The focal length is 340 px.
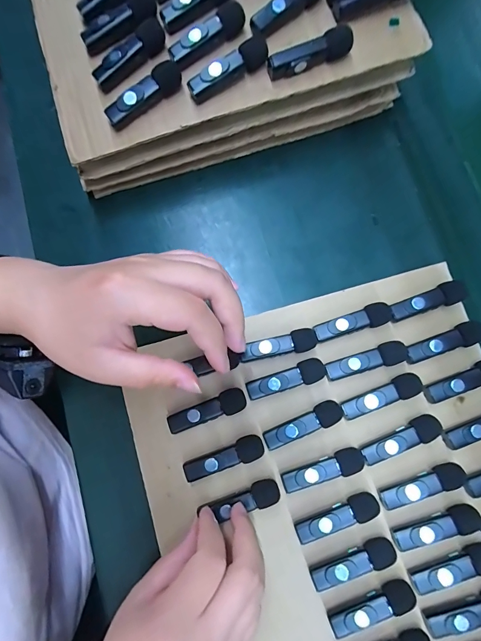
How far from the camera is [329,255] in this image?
1.014ft

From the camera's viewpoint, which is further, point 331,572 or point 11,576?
point 331,572

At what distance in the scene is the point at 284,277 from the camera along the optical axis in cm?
30.5

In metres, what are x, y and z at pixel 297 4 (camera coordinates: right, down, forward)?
(0.044, -0.242, 0.263)

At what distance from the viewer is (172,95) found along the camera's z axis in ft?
0.882

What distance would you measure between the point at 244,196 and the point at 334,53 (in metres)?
0.126

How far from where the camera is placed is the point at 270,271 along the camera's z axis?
308 mm

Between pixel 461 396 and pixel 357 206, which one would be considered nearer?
pixel 461 396

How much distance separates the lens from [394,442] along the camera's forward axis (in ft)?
0.860

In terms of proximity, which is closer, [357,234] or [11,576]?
[11,576]

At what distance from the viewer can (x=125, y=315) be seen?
173 mm

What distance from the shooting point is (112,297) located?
0.559ft

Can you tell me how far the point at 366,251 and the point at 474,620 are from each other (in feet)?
0.938

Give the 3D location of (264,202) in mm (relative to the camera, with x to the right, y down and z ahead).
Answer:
(22, -110, 320)

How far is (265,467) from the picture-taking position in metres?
0.278

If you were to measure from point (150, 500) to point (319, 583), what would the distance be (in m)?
0.142

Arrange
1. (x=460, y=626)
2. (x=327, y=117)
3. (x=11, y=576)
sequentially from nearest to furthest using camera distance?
(x=11, y=576) < (x=460, y=626) < (x=327, y=117)

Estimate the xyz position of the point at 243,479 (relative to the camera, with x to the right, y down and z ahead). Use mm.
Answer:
(2, 128, 276)

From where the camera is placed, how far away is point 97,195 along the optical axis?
321 millimetres

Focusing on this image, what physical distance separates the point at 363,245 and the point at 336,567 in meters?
0.258

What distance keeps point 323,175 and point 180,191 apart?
13.5 cm

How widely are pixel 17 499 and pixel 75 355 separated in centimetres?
14.8

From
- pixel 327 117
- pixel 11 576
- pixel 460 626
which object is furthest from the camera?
pixel 327 117
